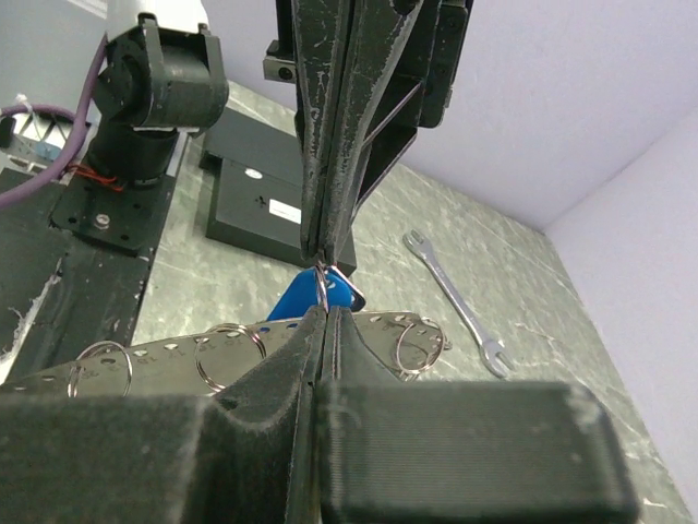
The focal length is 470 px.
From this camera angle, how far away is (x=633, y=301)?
767 mm

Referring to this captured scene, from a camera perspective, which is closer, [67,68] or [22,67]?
[22,67]

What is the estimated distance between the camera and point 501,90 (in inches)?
28.73

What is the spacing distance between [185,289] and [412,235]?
13.67 inches

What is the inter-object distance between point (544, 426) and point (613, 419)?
74.0 centimetres

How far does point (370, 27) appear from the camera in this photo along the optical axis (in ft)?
0.45

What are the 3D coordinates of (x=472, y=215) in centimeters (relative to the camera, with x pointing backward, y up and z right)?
(-81.2, 8.0, 21.2)

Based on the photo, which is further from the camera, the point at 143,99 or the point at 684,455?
the point at 684,455

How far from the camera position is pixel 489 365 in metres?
0.57

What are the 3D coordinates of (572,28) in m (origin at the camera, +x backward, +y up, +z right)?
(-0.667, 0.332, 0.318)

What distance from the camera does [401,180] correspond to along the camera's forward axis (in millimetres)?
752

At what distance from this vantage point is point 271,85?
2.268 ft

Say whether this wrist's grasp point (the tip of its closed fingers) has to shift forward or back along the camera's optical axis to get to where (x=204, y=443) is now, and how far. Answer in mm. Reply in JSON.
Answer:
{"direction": "back", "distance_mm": 115}

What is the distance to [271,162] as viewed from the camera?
0.55m

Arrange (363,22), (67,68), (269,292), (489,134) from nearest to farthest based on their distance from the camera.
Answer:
(363,22)
(269,292)
(67,68)
(489,134)

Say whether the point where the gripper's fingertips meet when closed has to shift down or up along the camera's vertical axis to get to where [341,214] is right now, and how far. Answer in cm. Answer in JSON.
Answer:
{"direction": "up", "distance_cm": 3.3}

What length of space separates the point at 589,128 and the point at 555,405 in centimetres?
89.4

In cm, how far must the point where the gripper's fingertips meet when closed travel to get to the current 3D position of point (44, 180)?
25.7

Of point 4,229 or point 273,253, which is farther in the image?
point 273,253

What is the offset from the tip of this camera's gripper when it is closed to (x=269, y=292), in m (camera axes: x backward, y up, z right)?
(-0.306, -0.011, -0.071)

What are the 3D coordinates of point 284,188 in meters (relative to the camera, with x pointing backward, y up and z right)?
(-0.528, 0.082, -0.072)

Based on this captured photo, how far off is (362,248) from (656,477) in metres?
0.49

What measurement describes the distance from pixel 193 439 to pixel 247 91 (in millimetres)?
700

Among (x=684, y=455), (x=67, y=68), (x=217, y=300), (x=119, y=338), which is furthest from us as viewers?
(x=684, y=455)

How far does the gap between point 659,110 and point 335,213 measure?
2.825 ft

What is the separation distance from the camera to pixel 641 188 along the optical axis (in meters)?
0.82

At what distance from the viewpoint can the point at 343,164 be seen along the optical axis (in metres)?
0.14
